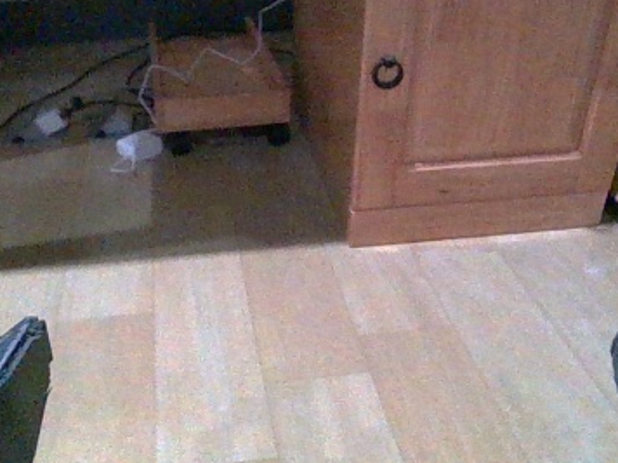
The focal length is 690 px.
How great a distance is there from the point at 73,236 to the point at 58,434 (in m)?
0.396

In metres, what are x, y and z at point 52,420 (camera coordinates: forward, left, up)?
(0.781, 0.291, -0.215)

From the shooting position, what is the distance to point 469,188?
103.1cm

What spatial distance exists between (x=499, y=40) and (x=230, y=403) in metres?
0.577

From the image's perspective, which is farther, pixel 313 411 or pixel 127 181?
pixel 127 181

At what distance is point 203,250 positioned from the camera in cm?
106.1

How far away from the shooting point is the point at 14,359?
8.7 centimetres

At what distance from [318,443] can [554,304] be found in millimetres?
397

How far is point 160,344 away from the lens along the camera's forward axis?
892 millimetres

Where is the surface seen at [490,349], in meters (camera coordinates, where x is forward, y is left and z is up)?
(0.894, -0.227, -0.148)

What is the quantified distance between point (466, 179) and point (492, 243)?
11.9cm

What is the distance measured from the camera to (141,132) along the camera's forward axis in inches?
52.88

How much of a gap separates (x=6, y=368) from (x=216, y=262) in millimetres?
957

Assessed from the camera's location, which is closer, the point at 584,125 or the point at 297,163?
the point at 584,125

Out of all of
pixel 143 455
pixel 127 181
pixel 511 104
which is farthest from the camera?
pixel 127 181

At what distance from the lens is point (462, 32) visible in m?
0.900

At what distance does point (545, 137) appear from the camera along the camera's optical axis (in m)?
1.008

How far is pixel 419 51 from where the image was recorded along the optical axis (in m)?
0.905

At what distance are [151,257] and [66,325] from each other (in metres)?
0.176

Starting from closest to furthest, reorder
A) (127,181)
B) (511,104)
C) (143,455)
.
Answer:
(143,455) → (511,104) → (127,181)

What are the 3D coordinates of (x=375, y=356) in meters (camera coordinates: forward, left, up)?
(0.884, -0.083, -0.156)

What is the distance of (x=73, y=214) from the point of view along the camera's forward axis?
1140 millimetres

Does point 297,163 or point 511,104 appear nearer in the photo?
point 511,104
